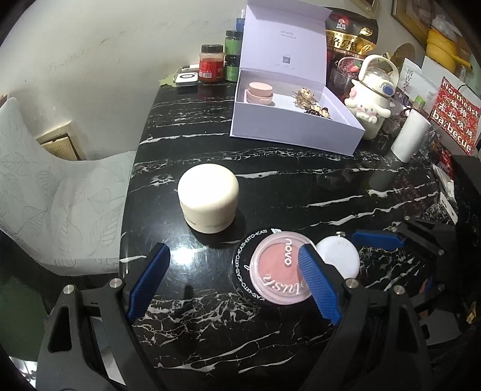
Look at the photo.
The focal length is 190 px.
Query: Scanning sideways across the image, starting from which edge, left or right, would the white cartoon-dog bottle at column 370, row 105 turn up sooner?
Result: right
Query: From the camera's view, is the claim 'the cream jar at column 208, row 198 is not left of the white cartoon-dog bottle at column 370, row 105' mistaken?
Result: yes
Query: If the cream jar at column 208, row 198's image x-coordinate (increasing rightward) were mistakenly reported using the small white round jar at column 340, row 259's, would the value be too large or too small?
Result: too large
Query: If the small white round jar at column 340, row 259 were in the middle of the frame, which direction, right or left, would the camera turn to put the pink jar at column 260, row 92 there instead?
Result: left
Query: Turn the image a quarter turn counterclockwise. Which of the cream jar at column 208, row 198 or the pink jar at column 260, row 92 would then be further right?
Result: the cream jar
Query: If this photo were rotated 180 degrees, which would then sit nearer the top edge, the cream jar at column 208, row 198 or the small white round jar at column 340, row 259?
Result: the small white round jar
